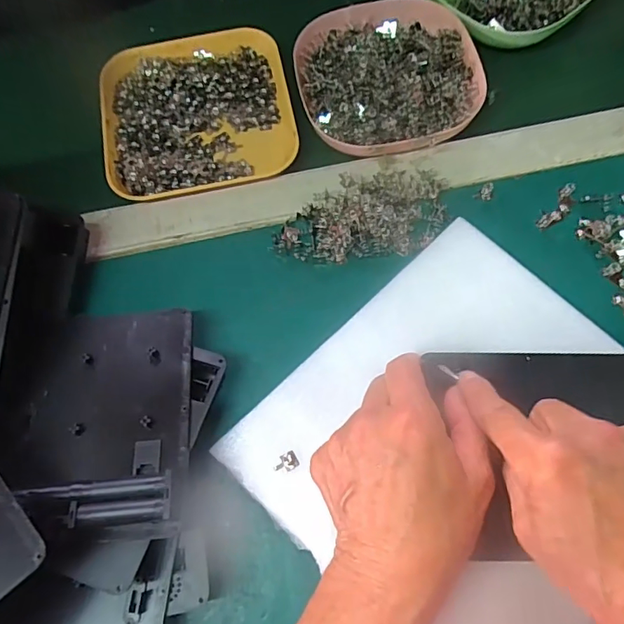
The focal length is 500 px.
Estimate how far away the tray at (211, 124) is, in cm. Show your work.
Endpoints: (101, 132), (290, 95)
True size ≈ 15.4 cm
Size in the image = √((290 − 101)² + (132 − 95)²) = 193 px
Depth = focal length × true size / size in the image = 500 × 15.4 / 193 = 39.9 cm
